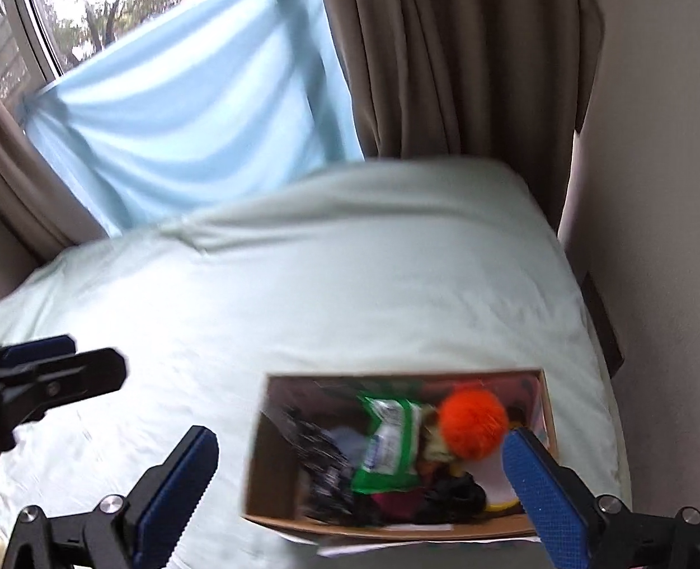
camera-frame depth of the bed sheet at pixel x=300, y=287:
584 millimeters
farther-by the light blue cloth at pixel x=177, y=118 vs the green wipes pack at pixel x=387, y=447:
601 millimeters
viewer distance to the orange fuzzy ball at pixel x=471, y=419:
285 millimeters
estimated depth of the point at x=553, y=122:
639 millimeters
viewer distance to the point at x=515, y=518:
250 millimeters
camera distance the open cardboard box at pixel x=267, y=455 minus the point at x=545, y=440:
74 millimeters
